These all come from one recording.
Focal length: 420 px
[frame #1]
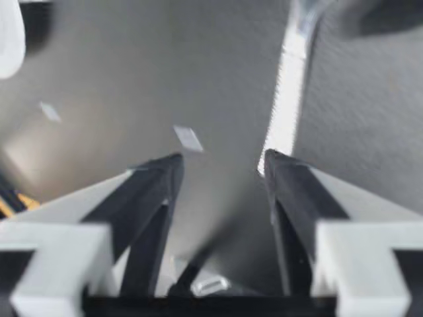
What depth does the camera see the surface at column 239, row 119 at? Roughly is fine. about 22 centimetres
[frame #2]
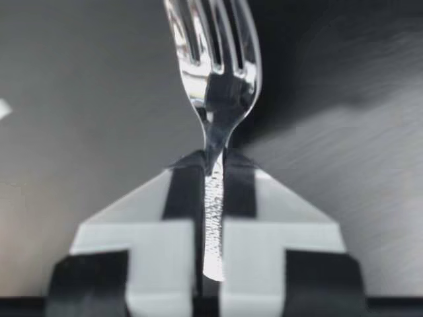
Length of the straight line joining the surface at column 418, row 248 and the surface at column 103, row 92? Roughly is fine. about 13 centimetres
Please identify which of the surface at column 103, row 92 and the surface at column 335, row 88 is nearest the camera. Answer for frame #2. the surface at column 335, row 88
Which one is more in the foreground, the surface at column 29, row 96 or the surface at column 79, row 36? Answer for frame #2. the surface at column 79, row 36
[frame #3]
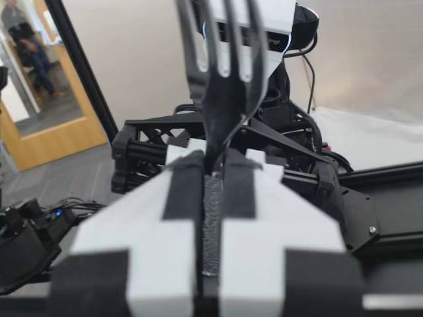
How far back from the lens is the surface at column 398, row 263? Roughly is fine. about 51 centimetres
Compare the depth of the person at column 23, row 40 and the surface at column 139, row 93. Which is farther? the person at column 23, row 40
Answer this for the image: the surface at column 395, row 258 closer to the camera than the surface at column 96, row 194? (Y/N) Y
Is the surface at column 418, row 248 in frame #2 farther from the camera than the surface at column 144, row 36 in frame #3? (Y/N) N
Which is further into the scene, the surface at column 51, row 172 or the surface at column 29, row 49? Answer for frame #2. the surface at column 51, row 172
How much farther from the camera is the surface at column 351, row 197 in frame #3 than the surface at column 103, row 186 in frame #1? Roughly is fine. 54 centimetres
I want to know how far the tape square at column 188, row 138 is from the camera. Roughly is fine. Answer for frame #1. about 27 centimetres
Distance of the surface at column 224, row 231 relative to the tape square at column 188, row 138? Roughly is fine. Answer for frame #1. about 10 centimetres
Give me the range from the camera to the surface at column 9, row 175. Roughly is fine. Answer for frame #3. about 371 centimetres
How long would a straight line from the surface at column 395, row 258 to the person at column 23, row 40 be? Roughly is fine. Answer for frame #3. about 445 centimetres
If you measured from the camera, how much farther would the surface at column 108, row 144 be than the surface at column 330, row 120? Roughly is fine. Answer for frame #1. about 16 centimetres
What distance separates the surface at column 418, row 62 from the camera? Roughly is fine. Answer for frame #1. about 15 centimetres
